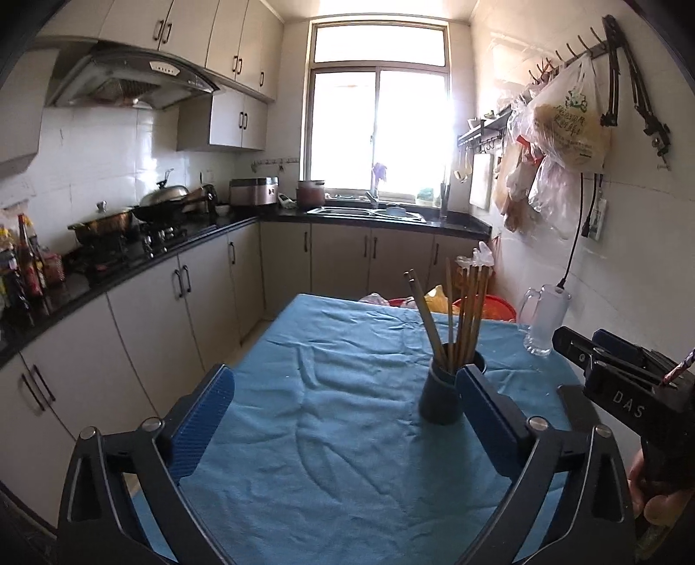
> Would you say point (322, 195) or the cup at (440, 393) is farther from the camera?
point (322, 195)
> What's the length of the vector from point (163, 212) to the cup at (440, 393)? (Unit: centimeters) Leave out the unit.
136.8
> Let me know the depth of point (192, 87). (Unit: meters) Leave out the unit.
0.857
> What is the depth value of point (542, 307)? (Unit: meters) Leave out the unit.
0.483
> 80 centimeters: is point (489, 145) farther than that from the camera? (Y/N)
Y
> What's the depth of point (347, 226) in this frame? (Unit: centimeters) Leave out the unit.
156.4
